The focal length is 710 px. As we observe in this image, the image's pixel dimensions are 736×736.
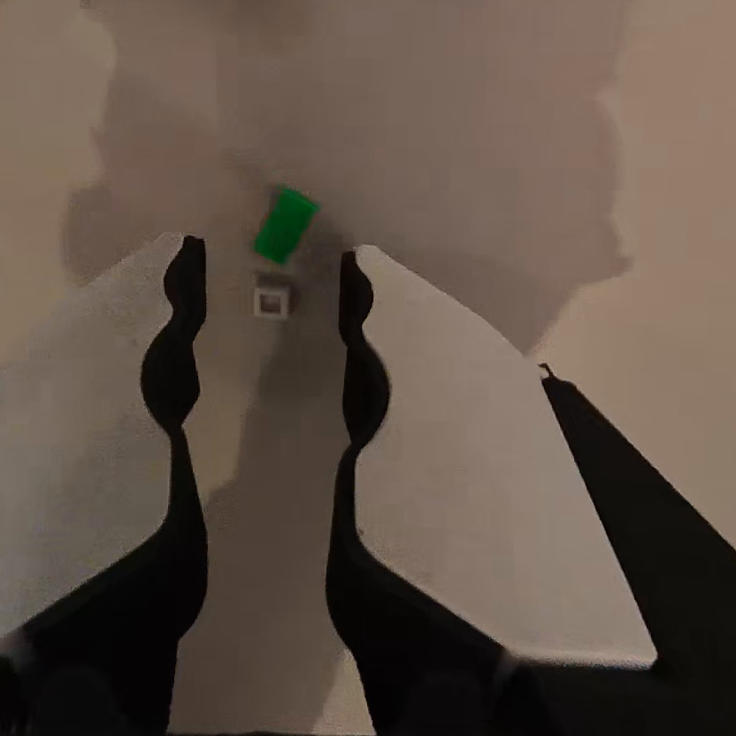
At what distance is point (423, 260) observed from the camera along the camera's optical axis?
156mm

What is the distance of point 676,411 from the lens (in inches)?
6.73

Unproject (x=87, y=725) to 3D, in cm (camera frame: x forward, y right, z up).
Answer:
(5.6, -2.3, -2.8)

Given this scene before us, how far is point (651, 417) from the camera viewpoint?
0.565ft

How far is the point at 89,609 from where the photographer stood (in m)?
0.064

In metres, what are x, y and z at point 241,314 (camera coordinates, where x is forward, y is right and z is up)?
(0.166, -0.032, 0.014)

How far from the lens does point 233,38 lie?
13.2 centimetres

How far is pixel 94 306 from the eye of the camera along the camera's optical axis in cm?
10.0

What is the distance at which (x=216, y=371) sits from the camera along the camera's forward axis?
0.577 feet

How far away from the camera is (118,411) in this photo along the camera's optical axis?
8.4 cm

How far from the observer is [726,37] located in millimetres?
128
